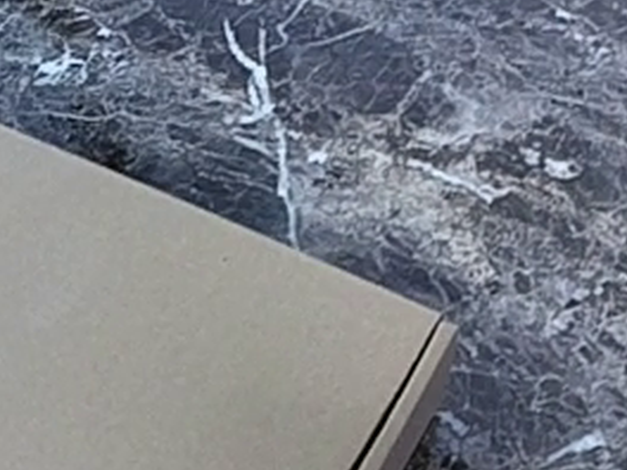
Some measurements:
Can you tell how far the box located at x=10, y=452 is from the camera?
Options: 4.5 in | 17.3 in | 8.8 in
8.8 in
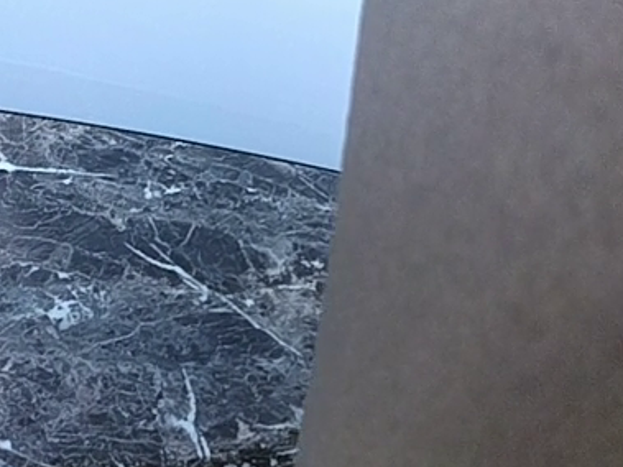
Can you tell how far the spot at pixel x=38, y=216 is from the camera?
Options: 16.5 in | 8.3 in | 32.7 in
16.5 in
